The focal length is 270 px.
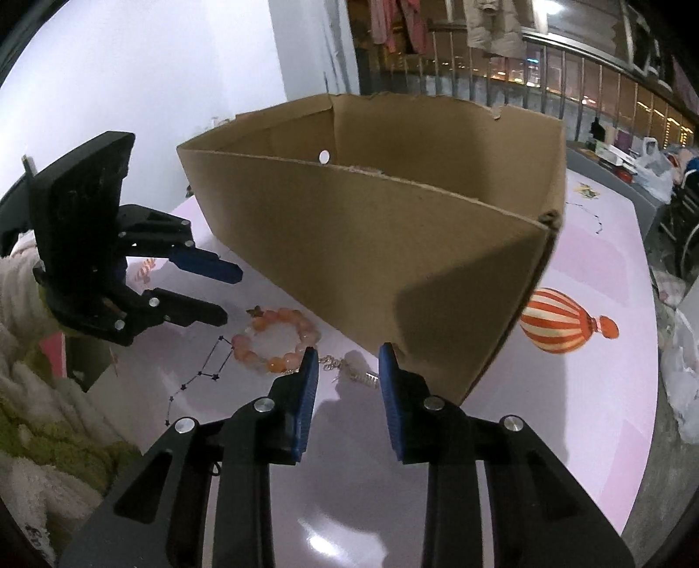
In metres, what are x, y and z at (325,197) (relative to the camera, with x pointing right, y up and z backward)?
(-0.007, 0.031, -0.086)

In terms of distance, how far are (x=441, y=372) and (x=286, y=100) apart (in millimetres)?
1379

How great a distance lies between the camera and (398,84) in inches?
73.00

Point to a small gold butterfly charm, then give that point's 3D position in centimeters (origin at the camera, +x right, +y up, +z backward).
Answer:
(255, 312), at (-6.7, -1.7, -19.1)

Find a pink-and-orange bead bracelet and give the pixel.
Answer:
(243, 341)

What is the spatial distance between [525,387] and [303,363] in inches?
4.92

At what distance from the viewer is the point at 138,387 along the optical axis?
6.11 inches

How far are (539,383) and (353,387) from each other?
0.112 metres

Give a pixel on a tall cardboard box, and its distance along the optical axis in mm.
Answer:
[392,240], 79 mm

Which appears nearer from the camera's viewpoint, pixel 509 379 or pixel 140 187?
pixel 509 379

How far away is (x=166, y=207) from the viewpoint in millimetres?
1277

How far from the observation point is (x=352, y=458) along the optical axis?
0.116m

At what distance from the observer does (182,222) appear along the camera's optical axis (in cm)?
18.7

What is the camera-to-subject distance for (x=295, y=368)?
6.11 inches

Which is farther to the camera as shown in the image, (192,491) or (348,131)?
(348,131)

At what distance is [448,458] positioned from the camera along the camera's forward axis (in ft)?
0.178

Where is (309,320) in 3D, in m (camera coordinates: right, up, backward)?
(-0.024, -0.021, -0.178)

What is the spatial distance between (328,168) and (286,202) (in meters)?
0.038

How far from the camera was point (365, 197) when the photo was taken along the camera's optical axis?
7.3 cm

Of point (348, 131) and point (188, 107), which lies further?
point (188, 107)
